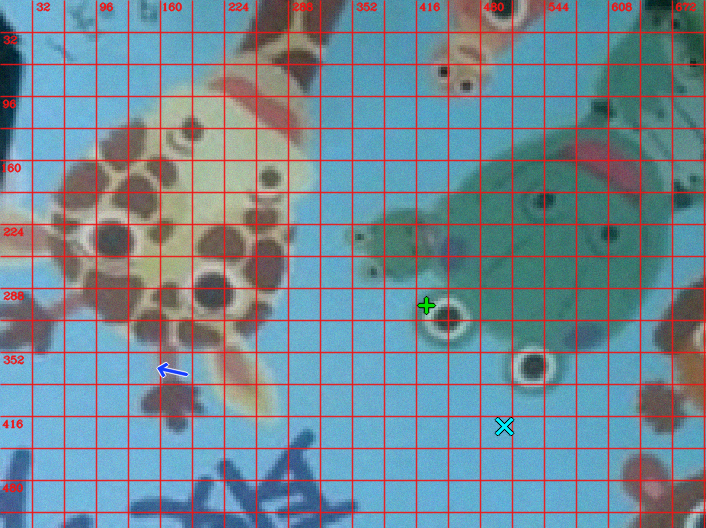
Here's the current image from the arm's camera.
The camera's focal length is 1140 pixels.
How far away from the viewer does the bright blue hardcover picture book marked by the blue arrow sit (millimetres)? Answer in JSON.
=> {"result_mm": 170}
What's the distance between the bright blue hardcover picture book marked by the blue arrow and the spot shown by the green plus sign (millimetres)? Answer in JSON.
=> {"result_mm": 40}
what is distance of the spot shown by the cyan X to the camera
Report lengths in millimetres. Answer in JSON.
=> {"result_mm": 169}
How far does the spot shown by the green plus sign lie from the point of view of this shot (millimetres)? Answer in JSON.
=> {"result_mm": 164}
